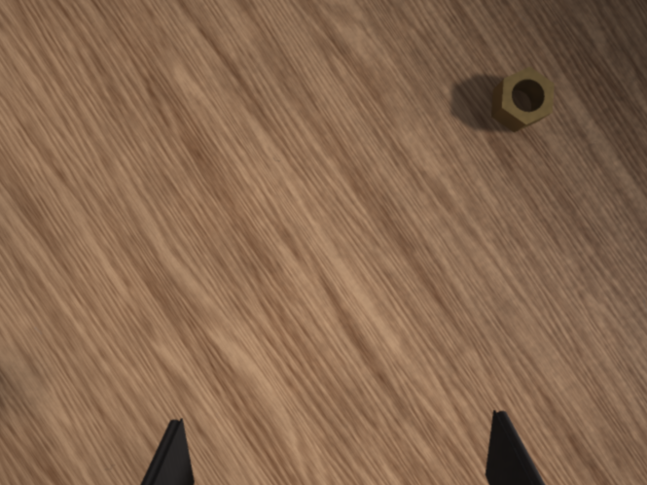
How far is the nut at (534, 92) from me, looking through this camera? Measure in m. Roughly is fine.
0.23 meters

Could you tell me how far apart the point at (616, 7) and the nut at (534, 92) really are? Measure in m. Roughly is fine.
0.07 meters

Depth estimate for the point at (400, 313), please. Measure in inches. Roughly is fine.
9 inches

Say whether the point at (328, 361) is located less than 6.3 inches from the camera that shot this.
no

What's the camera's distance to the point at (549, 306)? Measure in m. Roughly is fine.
0.23 meters

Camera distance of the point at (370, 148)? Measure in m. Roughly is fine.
0.23 meters

